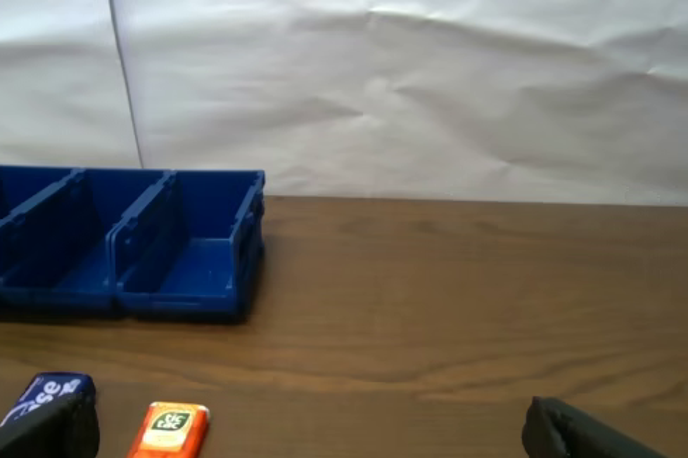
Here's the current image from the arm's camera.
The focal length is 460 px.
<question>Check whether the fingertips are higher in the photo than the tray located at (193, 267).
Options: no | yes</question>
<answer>no</answer>
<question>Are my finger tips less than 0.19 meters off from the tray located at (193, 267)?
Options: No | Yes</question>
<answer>No</answer>
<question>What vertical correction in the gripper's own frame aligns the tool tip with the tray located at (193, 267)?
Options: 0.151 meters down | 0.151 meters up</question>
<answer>0.151 meters down</answer>
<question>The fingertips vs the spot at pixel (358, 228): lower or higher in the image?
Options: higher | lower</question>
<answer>lower</answer>
